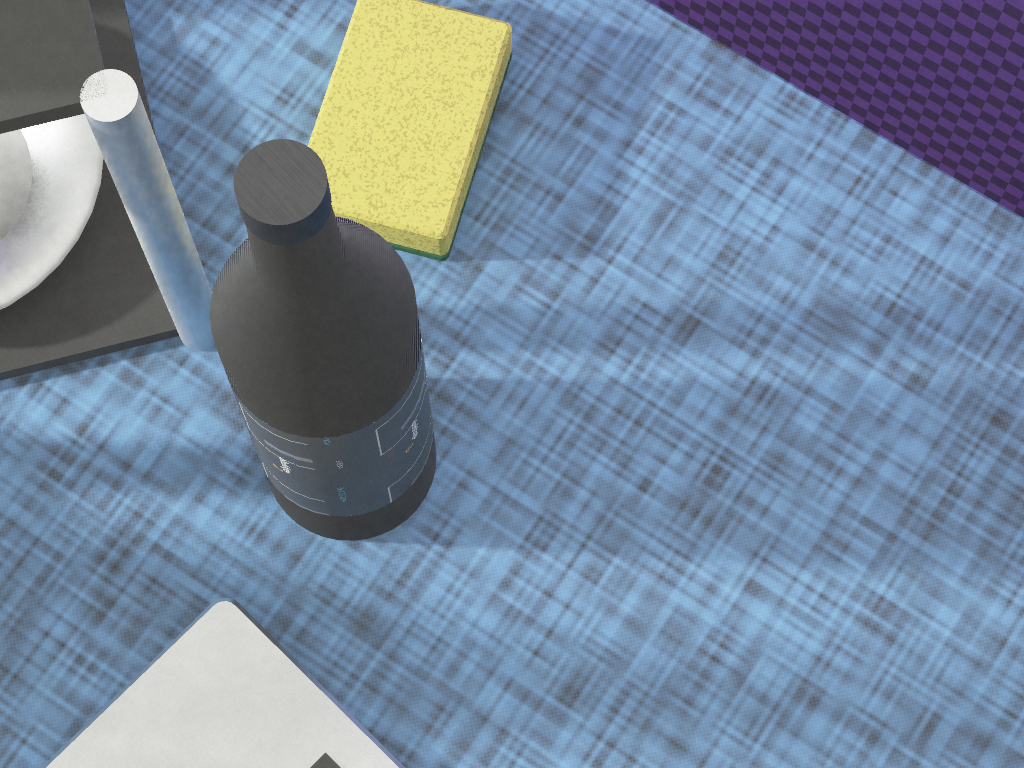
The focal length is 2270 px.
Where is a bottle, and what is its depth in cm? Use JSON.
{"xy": [323, 352], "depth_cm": 80.2}
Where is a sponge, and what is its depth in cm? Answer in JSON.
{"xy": [410, 118], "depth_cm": 103.2}
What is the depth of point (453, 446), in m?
1.012
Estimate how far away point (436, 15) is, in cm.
104.8
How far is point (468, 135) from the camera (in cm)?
102.9
